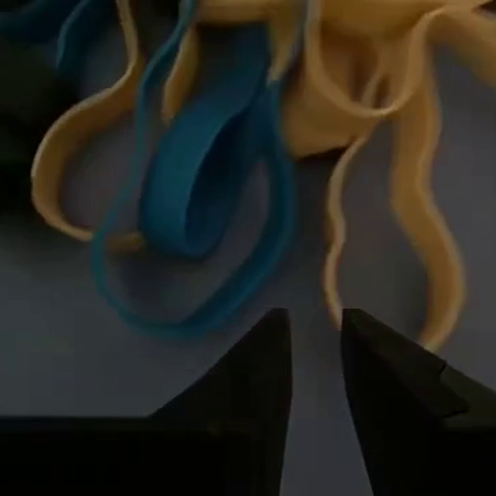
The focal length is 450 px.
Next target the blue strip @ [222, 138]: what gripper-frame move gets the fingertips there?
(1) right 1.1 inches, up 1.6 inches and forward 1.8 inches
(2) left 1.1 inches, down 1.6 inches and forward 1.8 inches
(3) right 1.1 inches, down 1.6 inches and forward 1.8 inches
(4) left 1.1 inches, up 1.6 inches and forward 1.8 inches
4
